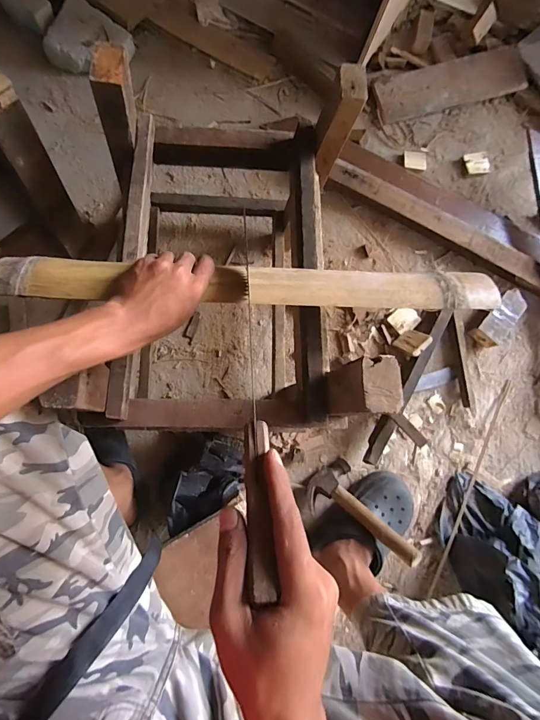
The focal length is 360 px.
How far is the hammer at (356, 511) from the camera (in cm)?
65.6
